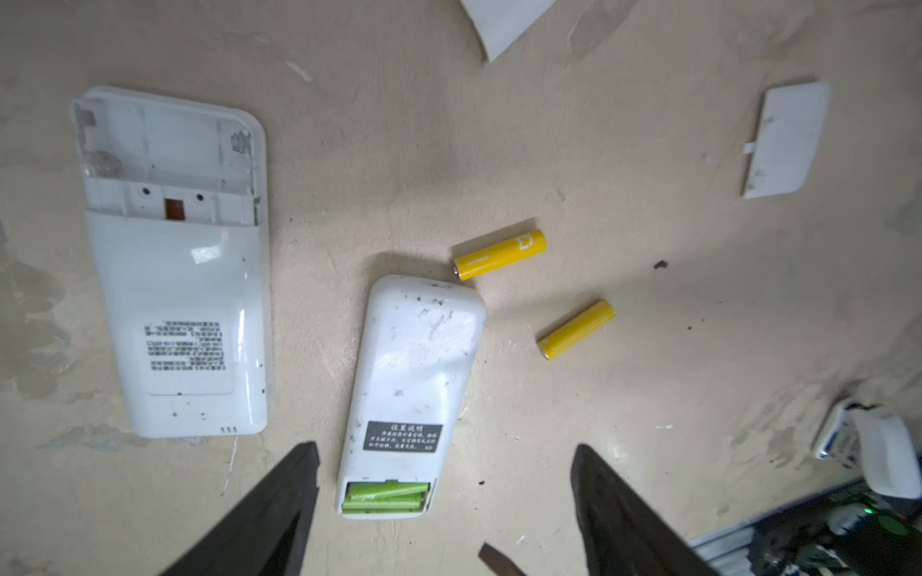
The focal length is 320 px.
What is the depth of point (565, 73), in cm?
13.4
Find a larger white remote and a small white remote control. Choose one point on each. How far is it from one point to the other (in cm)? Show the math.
Larger white remote: pixel (179, 259), depth ~ 11.5 cm
Small white remote control: pixel (414, 359), depth ~ 14.6 cm
Difference in the image plane ~ 9.0 cm
Depth difference = 14.6 - 11.5 = 3.1 cm
Straight-line distance = sqrt(difference in the image plane**2 + depth difference**2) = sqrt(9.0**2 + 3.1**2) = 9.5 cm
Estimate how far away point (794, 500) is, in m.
0.294
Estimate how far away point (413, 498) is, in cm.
18.0
